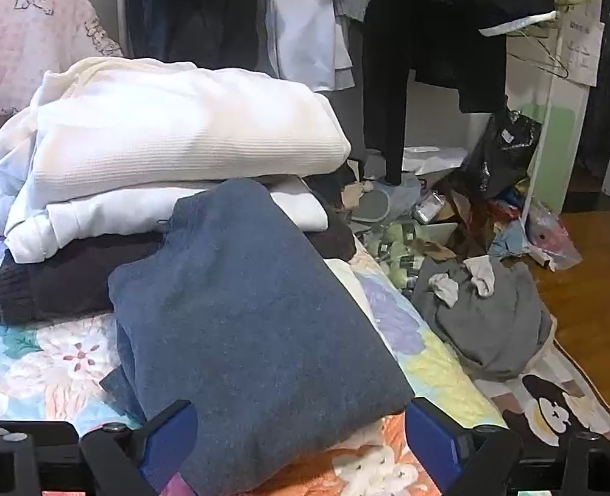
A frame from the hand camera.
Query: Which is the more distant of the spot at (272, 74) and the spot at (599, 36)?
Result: The spot at (599, 36)
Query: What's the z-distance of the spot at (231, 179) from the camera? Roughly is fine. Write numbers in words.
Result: Thirty-seven centimetres
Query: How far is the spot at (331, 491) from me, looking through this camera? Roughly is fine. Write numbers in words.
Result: Twenty-four centimetres
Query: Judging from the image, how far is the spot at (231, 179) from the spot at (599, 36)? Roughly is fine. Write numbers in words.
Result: Two hundred twelve centimetres
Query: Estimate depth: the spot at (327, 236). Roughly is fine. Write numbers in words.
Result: Forty-four centimetres
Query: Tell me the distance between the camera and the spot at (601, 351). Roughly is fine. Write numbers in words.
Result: One hundred nineteen centimetres
